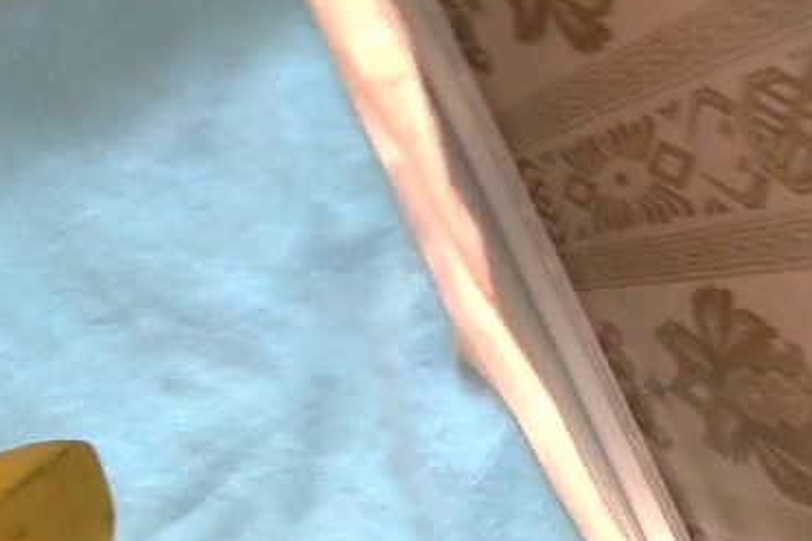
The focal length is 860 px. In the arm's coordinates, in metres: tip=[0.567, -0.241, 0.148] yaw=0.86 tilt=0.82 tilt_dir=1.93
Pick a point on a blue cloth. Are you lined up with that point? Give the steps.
Blue cloth: at (101, 217)
Spot straight below the gripper: (317, 434)
Error right in the image ≈ -0.042 m
Error up in the image ≈ 0.040 m
Image right, in the arm's axes = (cos(yaw), sin(yaw)) = (cos(0.86), sin(0.86)) = (0.652, 0.758)
Image up, in the arm's axes = (-sin(yaw), cos(yaw)) = (-0.758, 0.652)
Move = error right * image right + error up * image up = -0.042 * (0.652, 0.758) + 0.040 * (-0.758, 0.652) = (-0.058, -0.006) m
Goal = tip + move = (0.567, -0.241) + (-0.058, -0.006) = (0.509, -0.247) m
Length of the move = sqrt((-0.058)^2 + (-0.006)^2) = 0.058 m
Lined up (within 0.02 m)? 0.058 >= 0.02, so no
